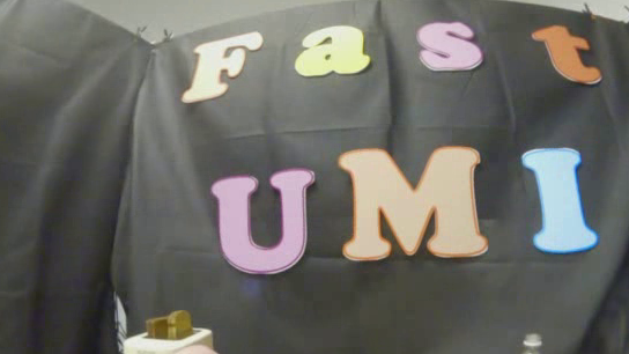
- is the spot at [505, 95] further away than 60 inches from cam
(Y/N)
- N
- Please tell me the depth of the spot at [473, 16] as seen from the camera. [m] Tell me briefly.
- The distance between the lens and the spot at [473, 16] is 1.083 meters.
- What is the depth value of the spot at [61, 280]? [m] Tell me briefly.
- In camera coordinates, the spot at [61, 280] has a depth of 0.865 meters.
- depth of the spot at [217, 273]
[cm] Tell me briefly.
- The range from the camera to the spot at [217, 273] is 102.0 centimeters.
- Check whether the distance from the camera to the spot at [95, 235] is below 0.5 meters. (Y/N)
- N
